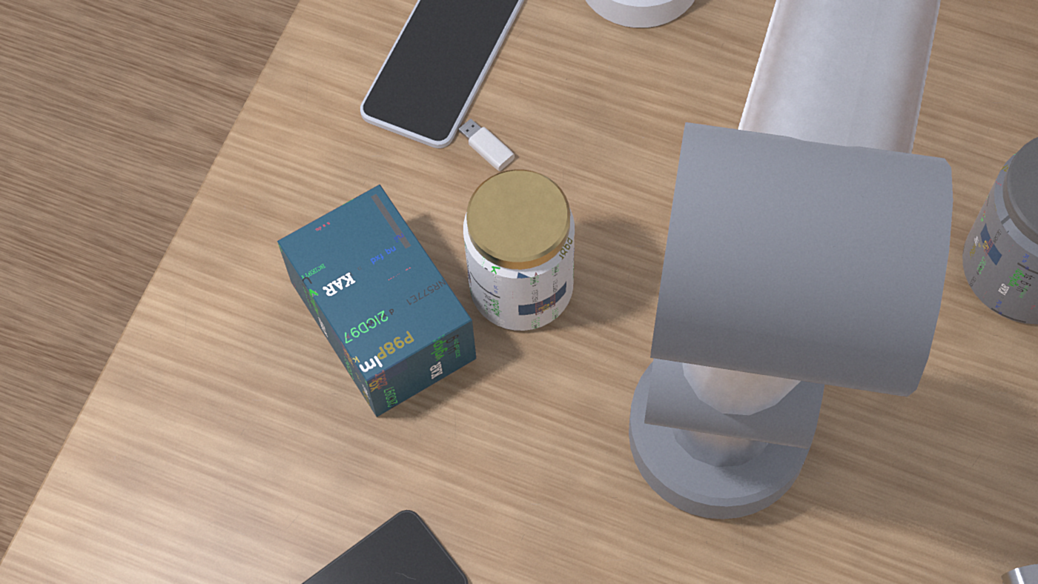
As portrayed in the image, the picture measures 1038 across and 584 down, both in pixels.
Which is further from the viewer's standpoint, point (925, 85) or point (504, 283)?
point (925, 85)

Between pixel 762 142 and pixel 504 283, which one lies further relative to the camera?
pixel 504 283

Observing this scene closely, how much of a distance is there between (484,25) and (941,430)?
1.426ft

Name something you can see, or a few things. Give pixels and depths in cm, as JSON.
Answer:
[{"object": "box", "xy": [379, 299], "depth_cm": 107.3}, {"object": "plug", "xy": [487, 144], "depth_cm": 118.5}]

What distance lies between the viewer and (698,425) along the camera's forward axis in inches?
38.05

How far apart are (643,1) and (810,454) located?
347 mm

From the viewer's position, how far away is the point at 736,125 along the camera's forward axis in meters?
1.198

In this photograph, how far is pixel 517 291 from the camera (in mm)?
1071

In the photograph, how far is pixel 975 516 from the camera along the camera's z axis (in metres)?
1.075

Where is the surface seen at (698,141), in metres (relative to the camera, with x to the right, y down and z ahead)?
(0.064, -0.054, 0.604)

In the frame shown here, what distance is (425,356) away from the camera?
1.072 meters

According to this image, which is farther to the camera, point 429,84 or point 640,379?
point 429,84

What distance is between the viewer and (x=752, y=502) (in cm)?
105.1

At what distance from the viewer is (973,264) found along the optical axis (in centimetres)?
111.7

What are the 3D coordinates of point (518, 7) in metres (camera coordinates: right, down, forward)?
(0.000, -0.210, 1.235)

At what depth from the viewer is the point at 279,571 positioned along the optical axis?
1.069 m

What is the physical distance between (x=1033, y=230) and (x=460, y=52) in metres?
0.427

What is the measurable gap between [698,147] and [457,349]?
1.676 feet
